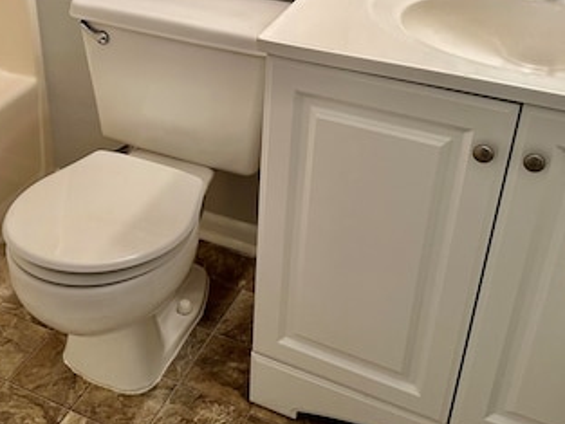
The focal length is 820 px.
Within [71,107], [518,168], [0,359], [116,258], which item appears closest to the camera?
[518,168]

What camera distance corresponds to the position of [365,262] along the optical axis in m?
1.46

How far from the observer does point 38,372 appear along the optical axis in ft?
5.90

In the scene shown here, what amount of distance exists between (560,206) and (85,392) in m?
1.04

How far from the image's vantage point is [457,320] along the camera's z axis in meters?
1.45

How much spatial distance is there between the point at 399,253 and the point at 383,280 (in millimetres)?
70

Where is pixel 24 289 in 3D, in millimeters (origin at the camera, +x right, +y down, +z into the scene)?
(-493, 150, 1539)

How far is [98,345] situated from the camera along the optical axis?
177 centimetres

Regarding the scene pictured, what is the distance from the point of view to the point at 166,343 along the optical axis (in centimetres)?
184

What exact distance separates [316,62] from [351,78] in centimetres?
6

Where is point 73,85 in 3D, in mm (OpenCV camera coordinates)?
(-556, -334, 2112)

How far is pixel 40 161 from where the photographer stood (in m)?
2.23

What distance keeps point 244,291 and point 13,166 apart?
2.28ft

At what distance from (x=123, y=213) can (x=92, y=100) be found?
619mm

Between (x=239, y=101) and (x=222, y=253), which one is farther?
(x=222, y=253)

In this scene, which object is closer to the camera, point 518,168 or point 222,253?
point 518,168

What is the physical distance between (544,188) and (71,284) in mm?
822

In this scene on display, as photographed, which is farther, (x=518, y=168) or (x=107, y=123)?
(x=107, y=123)

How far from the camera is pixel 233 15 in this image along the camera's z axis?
5.44ft

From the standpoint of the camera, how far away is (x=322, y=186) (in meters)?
1.41

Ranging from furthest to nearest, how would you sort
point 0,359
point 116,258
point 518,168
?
1. point 0,359
2. point 116,258
3. point 518,168

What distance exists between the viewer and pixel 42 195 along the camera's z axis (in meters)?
1.64

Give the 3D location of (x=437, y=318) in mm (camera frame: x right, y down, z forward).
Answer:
(260, 178, 1469)
